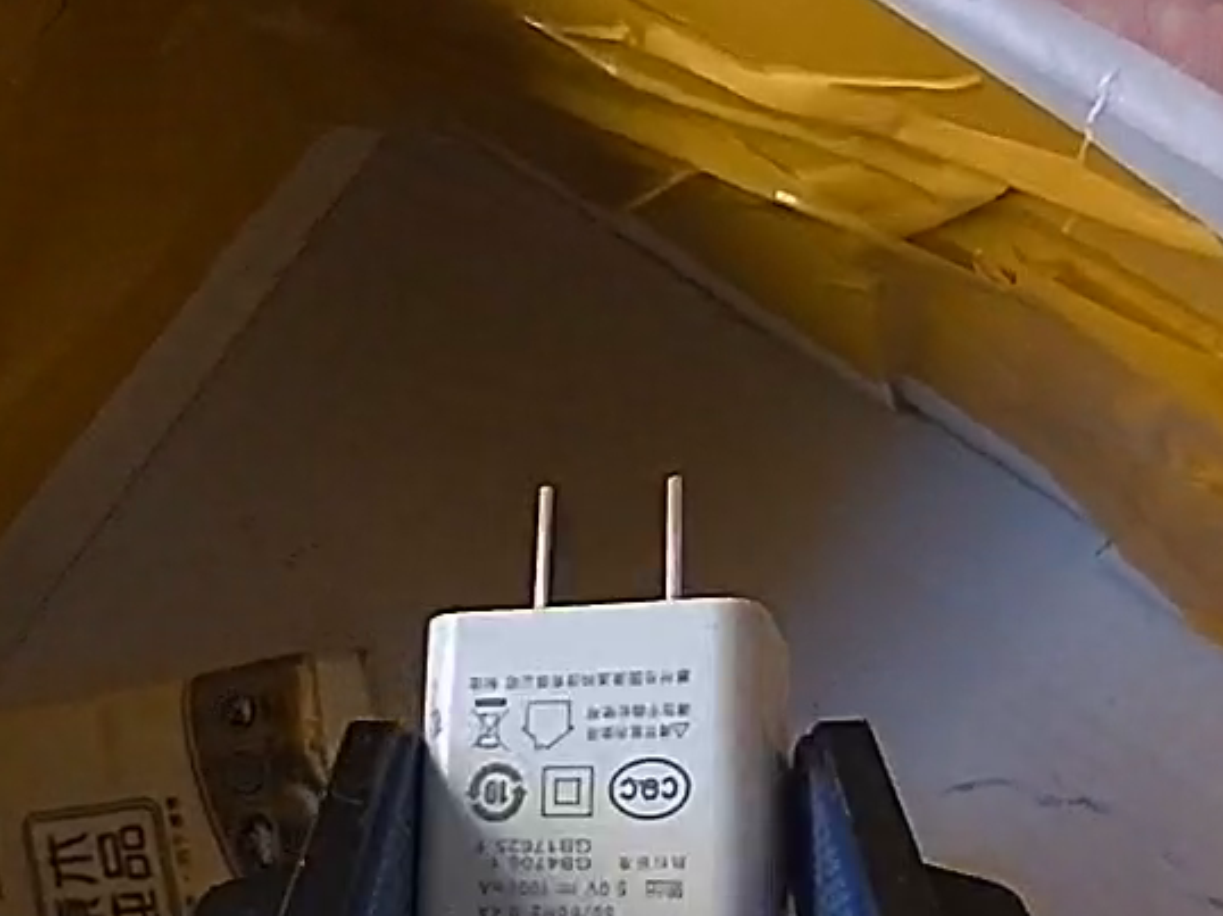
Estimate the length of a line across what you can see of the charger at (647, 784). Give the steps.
Physical span ≈ 3.0 cm
Opposite edges: (425, 780), (781, 788)
Apparent span = √((781 - 425)² + (788 - 780)²) = 356 px
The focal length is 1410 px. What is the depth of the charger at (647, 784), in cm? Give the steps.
Distance from the camera = focal length · physical span / apparent span = 1410 · 3.0 / 356 = 11.9 cm
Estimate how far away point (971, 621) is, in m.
0.180
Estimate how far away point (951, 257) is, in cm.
11.3
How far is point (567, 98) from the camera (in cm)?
14.3
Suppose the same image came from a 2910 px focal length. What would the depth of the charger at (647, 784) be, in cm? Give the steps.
Distance from the camera = focal length · physical span / apparent span = 2910 · 3.0 / 356 = 24.5 cm
